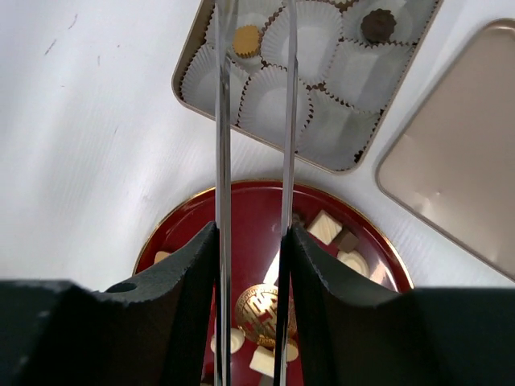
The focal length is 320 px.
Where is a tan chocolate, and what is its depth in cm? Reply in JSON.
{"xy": [245, 37], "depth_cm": 30.4}
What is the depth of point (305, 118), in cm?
28.8
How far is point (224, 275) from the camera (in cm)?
13.3
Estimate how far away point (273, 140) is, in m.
0.32
